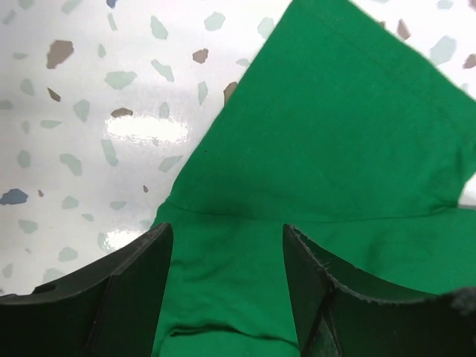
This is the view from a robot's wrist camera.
* **the bright green soft-fabric t-shirt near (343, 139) offset from gripper (L/R):** Right: 7.9 cm.
* **the bright green soft-fabric t-shirt distance along gripper axis:** 7.5 cm.
